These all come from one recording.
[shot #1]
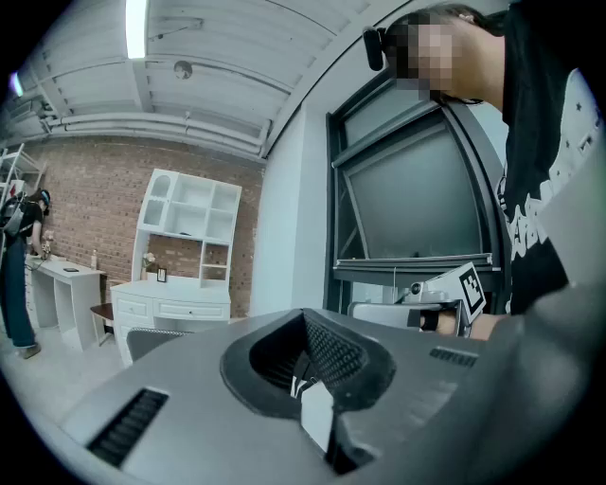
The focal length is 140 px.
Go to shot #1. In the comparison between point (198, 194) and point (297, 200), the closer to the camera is point (297, 200).
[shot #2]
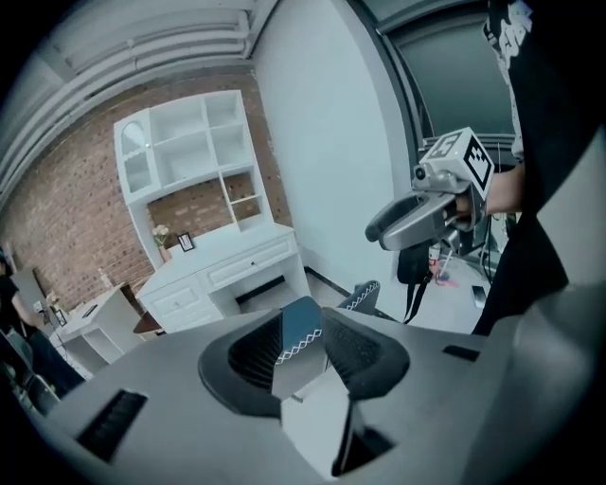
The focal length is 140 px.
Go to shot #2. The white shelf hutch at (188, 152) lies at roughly 0.90 meters from the camera.
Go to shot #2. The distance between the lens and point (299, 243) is 1.69 meters.
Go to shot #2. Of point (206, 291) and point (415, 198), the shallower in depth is point (415, 198).
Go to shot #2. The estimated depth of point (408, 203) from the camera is 0.18 meters.
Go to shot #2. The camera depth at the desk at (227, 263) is 0.73 meters.
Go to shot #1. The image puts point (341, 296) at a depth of 0.94 meters.
